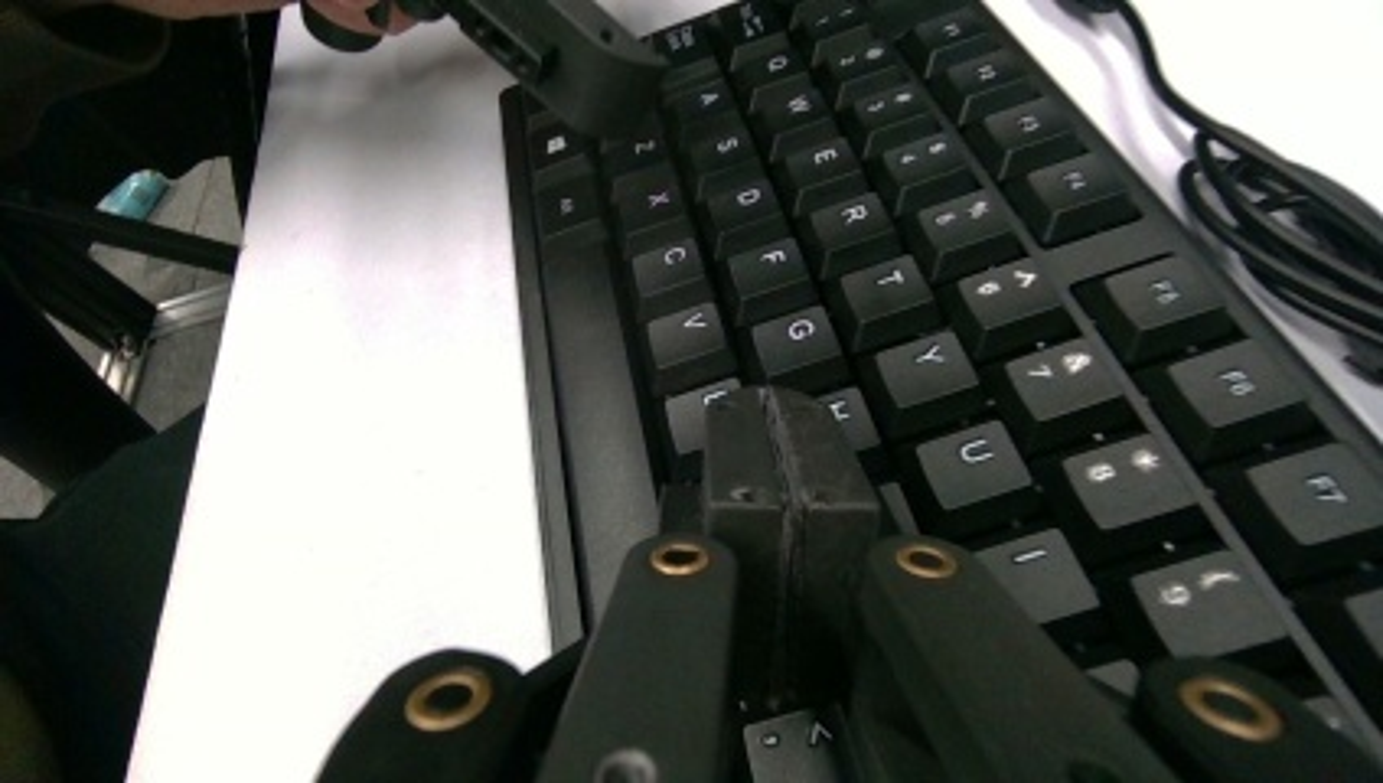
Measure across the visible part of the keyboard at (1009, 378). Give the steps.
Physical size ≈ 13.6 cm
Endpoints: (530, 378), (1319, 378)
Apparent size = 1319 - 530 = 789 px
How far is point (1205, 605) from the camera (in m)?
0.094
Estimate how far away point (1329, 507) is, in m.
0.096
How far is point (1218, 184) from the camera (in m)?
0.142
